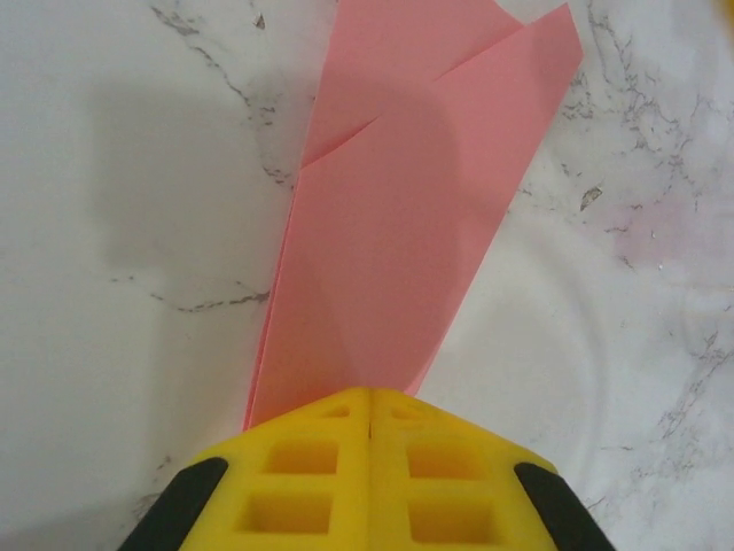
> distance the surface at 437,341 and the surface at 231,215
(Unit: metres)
0.057m
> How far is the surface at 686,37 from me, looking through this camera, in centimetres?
18.8cm
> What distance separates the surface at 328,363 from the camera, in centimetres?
9.0cm
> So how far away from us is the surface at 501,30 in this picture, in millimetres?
114mm
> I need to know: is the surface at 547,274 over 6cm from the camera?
yes
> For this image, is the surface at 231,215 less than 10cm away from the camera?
yes
